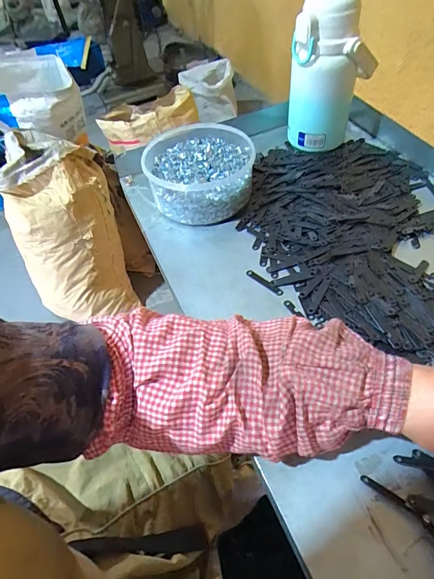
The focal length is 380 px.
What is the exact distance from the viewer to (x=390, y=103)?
1506mm

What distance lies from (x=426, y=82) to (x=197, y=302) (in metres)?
1.43

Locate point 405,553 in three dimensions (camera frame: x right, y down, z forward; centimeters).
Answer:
(13.4, 18.8, 26.7)

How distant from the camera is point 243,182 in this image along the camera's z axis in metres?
0.49

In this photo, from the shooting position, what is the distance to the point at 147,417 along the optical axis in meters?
0.29

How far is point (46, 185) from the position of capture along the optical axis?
3.566 feet

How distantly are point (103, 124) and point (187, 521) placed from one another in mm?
1153

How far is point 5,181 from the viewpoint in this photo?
103.3 centimetres

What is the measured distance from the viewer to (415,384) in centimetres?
26.7

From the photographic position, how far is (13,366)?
0.758ft

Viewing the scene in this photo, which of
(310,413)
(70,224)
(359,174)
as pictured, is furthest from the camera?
(70,224)

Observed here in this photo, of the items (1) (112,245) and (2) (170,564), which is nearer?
(2) (170,564)

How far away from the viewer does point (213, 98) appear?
214.5cm

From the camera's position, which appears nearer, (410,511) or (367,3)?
(410,511)

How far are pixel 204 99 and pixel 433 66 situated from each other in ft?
4.02

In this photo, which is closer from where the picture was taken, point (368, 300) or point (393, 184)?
point (368, 300)

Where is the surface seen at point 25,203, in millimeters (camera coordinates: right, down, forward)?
(-545, -244, 1067)

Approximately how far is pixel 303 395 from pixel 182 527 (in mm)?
329

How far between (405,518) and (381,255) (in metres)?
0.26

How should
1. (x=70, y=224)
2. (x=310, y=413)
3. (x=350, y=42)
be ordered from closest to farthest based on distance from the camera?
(x=310, y=413), (x=350, y=42), (x=70, y=224)

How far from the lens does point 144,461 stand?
50.9 centimetres

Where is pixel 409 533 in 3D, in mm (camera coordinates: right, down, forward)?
(140, 178, 274)

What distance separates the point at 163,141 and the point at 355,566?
52.5 centimetres
